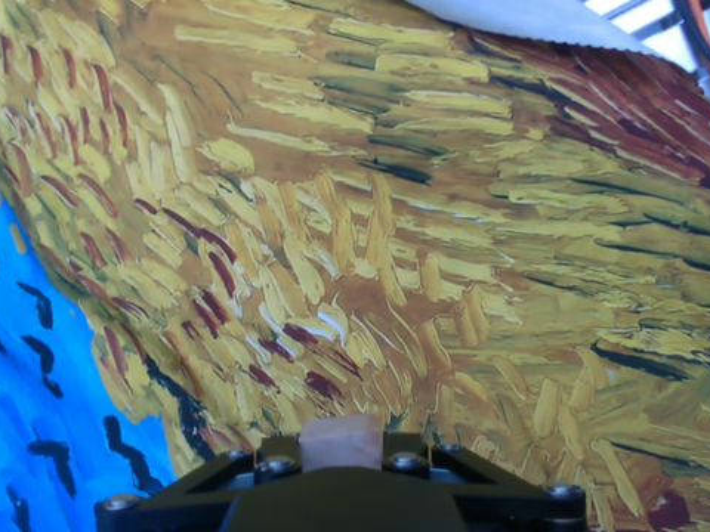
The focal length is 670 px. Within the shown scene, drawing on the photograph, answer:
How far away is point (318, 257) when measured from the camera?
1.469 feet

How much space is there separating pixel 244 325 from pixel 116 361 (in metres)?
0.092

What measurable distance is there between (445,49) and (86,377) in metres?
0.328

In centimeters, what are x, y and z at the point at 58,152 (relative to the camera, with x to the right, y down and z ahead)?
(-20.2, -7.7, 45.6)

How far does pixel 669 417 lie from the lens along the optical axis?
17.18 inches

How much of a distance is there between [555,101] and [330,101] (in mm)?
147

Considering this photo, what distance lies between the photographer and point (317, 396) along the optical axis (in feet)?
1.482

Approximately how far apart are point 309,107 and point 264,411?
0.207 metres

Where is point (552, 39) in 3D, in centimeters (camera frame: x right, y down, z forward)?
(12.4, -14.3, 42.0)

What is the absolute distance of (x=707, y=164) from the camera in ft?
1.410

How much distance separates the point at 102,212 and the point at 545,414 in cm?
32.6

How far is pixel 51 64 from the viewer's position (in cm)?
45.2

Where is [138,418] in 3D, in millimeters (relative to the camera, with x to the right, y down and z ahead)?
(-148, 105, 460)

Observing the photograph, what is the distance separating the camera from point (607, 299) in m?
0.437

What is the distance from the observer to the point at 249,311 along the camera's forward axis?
45.1 cm

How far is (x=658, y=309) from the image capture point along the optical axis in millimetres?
435

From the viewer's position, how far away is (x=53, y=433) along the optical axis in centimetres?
46.4

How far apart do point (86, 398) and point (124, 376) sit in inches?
1.23
